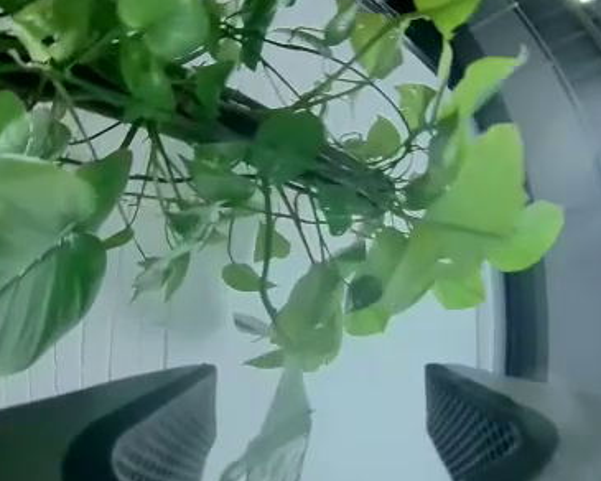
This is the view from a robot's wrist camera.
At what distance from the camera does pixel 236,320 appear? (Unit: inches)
25.2 inches
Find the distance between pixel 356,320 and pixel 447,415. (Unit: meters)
0.316 meters
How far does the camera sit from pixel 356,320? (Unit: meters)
0.369 meters
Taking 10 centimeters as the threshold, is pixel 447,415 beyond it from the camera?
no
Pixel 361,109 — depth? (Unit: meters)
1.101 meters
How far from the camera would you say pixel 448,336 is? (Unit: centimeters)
118.3 centimeters
